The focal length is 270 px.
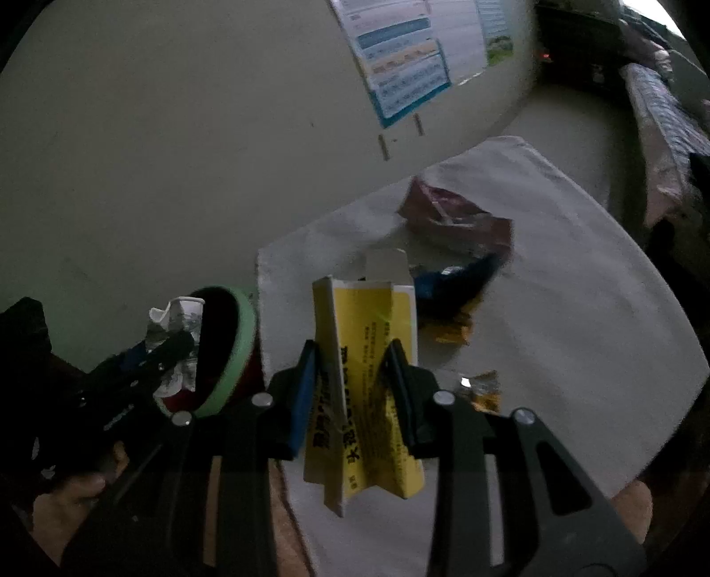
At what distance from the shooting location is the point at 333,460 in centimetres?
10.1

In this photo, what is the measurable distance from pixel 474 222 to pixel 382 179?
54.8 cm

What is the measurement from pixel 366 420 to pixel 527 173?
43.3cm

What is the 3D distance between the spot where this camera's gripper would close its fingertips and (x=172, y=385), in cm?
17.9

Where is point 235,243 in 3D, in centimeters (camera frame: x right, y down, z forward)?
(-26.5, -8.2, 57.3)

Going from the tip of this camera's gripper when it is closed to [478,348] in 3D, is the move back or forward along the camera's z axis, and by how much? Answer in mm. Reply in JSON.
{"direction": "forward", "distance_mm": 122}

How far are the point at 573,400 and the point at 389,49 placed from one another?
2.758 ft

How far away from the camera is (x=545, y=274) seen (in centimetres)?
26.2

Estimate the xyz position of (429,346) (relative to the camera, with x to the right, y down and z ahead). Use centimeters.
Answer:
(8.0, 7.0, 27.3)

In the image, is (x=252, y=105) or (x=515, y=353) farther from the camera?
(x=252, y=105)

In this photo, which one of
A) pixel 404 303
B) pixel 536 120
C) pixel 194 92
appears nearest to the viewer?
pixel 404 303

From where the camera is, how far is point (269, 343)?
1.131 feet

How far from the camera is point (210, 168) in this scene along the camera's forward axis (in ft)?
1.498

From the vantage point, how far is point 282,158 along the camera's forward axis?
55.0cm

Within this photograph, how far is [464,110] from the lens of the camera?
866 mm

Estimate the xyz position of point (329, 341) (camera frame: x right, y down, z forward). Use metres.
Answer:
(-0.010, 0.026, 0.112)

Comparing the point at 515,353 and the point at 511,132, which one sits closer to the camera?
the point at 515,353

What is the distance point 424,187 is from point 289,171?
370 millimetres

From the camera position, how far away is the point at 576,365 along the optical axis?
0.197m

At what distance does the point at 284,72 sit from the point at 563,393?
695 millimetres

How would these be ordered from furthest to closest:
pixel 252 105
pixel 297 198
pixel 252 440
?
pixel 297 198 > pixel 252 105 > pixel 252 440

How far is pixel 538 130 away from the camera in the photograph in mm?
1046

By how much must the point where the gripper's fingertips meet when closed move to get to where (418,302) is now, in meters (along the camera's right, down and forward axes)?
(0.062, -0.014, 0.131)

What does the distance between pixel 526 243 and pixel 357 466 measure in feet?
1.033

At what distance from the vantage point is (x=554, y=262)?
0.263m

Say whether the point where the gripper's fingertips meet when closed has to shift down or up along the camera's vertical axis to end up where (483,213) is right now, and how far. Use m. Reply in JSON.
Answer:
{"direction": "up", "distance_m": 0.112}

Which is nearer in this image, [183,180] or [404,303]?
[404,303]
